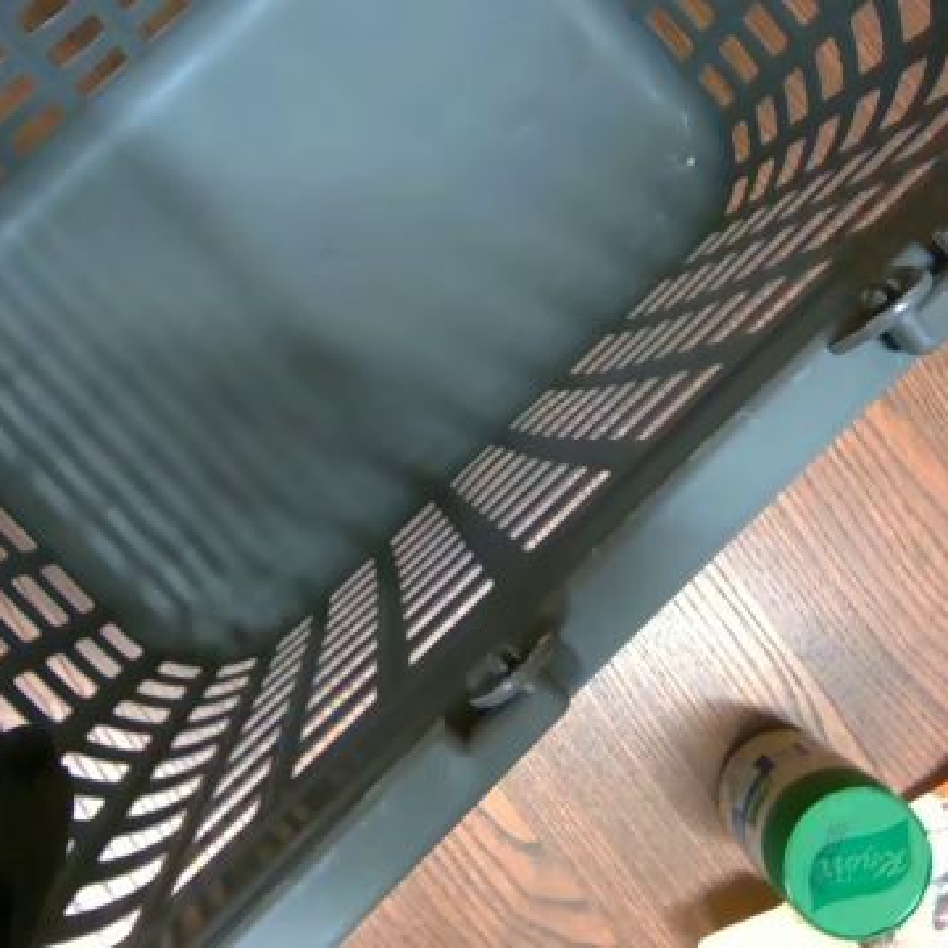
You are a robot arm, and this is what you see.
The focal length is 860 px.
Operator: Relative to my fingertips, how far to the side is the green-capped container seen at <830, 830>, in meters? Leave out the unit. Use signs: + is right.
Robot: +0.143
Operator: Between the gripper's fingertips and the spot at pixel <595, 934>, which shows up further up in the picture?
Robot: the gripper's fingertips
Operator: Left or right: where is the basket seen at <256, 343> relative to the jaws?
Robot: left
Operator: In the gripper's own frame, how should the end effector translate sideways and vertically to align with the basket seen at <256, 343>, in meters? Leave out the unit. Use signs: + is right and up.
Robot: (-0.108, -0.046)
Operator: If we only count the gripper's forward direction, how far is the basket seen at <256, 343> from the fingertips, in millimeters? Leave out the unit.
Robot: 310
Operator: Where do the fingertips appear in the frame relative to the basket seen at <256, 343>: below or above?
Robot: below
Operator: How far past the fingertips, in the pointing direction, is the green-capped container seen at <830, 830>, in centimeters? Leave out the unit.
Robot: 18.4
